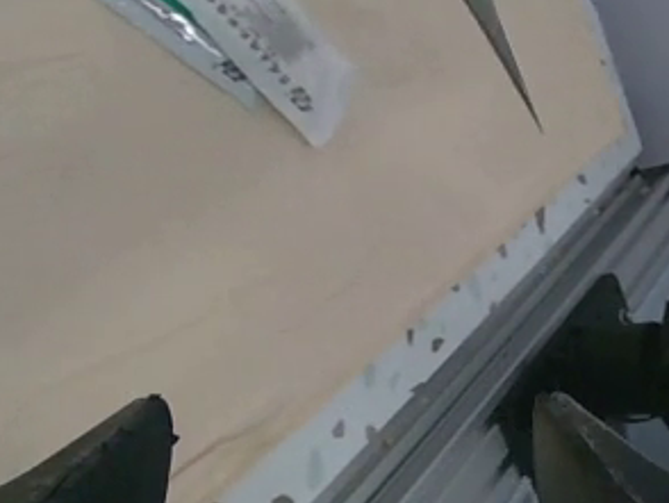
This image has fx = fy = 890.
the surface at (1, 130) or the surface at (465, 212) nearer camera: the surface at (1, 130)
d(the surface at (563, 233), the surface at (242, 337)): 13.2in
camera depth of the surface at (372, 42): 20.0in
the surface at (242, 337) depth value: 16.0in
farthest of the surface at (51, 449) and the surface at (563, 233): the surface at (563, 233)
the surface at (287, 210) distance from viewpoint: 17.3in
